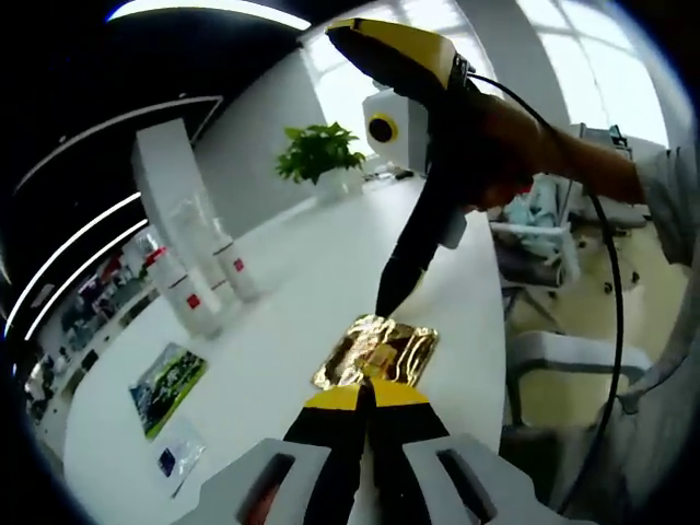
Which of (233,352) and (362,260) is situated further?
(362,260)

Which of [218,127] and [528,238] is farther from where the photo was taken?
[218,127]

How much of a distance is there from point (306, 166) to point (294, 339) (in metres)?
0.795

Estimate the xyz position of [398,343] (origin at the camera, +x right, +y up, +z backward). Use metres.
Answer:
(0.024, -0.043, -0.142)

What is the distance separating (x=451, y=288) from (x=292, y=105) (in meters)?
2.817

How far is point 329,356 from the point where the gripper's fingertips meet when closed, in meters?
0.036

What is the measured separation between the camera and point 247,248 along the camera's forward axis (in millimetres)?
678

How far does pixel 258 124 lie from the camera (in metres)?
2.273

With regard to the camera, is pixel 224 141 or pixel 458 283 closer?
pixel 458 283

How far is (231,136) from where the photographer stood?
2.506 meters

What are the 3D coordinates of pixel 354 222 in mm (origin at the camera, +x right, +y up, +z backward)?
(-14, 111, -468)

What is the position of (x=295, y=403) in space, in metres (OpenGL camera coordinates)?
(-0.042, -0.081, -0.128)

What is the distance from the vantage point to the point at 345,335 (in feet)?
0.551

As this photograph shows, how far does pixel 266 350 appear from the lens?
0.613ft

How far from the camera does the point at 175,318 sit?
1.191ft

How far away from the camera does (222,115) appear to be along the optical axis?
2355 mm

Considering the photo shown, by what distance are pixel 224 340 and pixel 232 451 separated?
0.491 ft

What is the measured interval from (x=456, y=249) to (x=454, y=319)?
0.107 meters

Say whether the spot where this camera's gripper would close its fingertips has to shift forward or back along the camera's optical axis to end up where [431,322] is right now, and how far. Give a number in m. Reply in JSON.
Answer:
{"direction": "forward", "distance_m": 0.030}

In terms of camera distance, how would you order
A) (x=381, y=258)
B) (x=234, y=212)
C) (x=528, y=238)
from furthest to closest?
(x=234, y=212) > (x=528, y=238) > (x=381, y=258)

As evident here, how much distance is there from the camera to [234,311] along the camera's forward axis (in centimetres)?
28.4

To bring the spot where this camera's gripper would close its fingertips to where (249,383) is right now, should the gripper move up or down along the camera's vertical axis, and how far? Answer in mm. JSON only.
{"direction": "down", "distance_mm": 34}

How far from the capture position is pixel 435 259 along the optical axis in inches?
8.96

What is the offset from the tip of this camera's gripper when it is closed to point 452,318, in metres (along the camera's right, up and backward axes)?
(0.065, 0.021, -0.026)

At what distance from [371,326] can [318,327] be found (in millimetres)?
55

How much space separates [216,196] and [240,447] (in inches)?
168.00

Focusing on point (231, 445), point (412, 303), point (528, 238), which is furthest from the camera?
point (528, 238)
